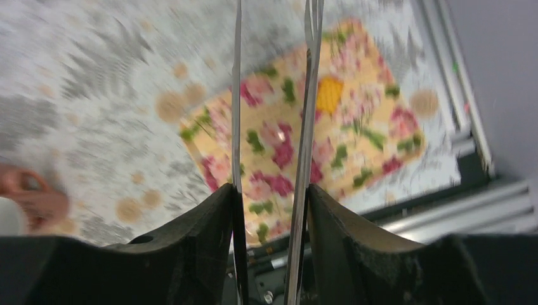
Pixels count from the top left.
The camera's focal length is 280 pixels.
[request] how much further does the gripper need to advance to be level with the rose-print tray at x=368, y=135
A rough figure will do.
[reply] 192 millimetres or so.
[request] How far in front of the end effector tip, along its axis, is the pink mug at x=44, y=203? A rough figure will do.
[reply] About 106 millimetres, forward only.
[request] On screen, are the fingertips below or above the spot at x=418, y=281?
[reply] The fingertips appear above the spot at x=418, y=281 in the image.
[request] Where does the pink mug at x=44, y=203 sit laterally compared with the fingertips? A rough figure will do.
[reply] That's 311 millimetres left.
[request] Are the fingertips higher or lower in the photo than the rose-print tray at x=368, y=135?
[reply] The fingertips are lower in the photo.
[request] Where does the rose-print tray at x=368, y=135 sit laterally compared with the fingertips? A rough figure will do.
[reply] Looks like 139 millimetres right.
